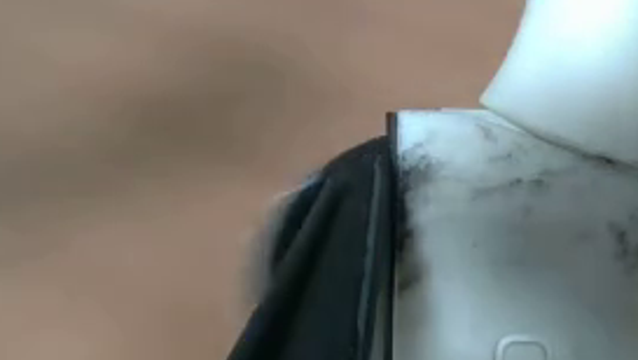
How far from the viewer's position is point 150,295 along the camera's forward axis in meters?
0.556

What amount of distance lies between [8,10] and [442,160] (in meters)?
0.888

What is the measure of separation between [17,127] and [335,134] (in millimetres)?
302

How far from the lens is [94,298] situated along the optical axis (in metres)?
0.567

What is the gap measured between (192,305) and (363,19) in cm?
35.6

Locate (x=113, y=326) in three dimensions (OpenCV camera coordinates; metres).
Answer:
(-0.134, 0.098, 0.544)

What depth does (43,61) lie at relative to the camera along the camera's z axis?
82.8 cm

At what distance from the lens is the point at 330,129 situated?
648 mm

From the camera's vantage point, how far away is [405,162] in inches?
5.66

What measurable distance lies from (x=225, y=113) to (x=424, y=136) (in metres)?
0.562

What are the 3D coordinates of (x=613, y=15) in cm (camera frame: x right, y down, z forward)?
(5.5, -3.1, 13.6)

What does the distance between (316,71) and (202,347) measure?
11.87 inches

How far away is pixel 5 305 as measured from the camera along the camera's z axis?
58.4 cm

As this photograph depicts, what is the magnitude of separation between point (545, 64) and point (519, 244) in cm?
3.5

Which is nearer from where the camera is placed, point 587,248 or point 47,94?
point 587,248

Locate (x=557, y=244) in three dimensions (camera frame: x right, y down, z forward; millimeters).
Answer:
(42, 11, 131)

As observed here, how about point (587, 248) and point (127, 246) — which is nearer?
point (587, 248)

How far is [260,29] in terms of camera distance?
790 mm

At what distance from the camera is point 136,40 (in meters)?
0.823

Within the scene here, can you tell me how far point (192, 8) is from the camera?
2.789 ft

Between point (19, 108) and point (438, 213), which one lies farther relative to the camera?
point (19, 108)
